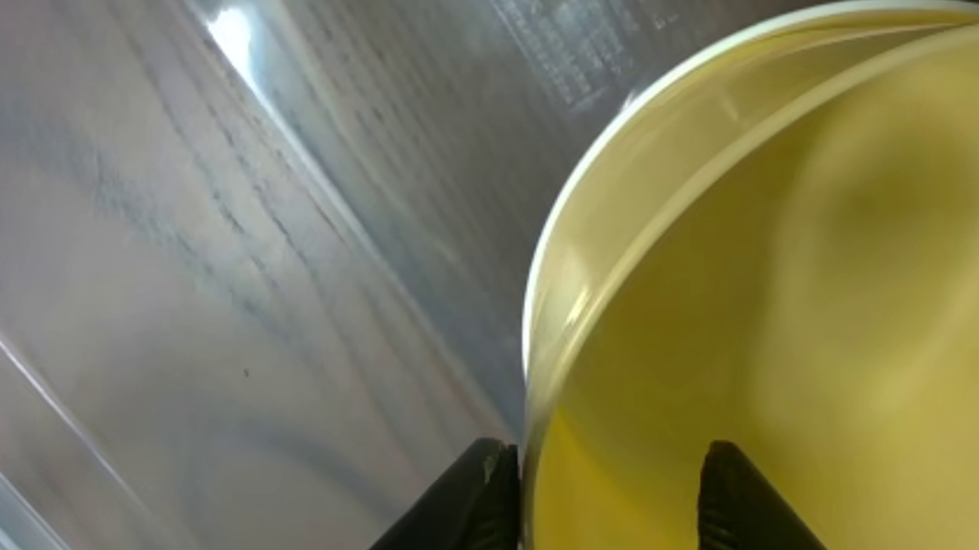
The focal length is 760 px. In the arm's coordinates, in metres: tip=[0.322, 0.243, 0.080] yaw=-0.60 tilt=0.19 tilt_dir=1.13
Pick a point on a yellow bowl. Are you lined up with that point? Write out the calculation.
Yellow bowl: pixel (930, 310)
Going straight down, the gripper lands at: (612, 278)
Error right in the image: about 0.062 m
Error up in the image: about 0.005 m, ignoring height (the point only appears below the landing spot because of the viewpoint)
Image right, in the arm's axes = (cos(yaw), sin(yaw)) = (cos(-0.60), sin(-0.60)) = (0.825, -0.565)
Image up, in the arm's axes = (-sin(yaw), cos(yaw)) = (0.565, 0.825)
Move = error right * image right + error up * image up = 0.062 * (0.825, -0.565) + 0.005 * (0.565, 0.825) = (0.054, -0.031) m
New position = tip + move = (0.322, 0.243) + (0.054, -0.031) = (0.376, 0.212) m
Length of the move = sqrt(0.054^2 + (-0.031)^2) = 0.062 m
Lined up (within 0.02 m)? 0.062 >= 0.02, so no
